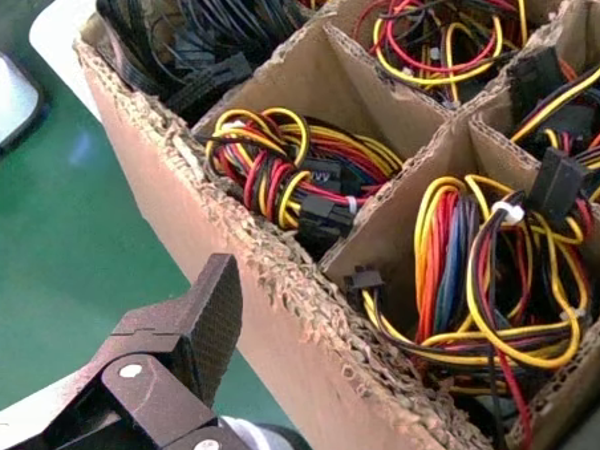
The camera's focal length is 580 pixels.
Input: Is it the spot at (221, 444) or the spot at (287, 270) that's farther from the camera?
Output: The spot at (287, 270).
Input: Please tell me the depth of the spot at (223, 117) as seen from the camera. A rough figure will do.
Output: Approx. 255 millimeters.
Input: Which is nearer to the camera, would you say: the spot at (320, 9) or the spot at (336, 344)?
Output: The spot at (336, 344).
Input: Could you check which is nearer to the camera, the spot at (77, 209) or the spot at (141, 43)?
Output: The spot at (141, 43).
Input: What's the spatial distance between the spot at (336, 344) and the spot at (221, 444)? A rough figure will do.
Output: Approx. 99 millimeters.
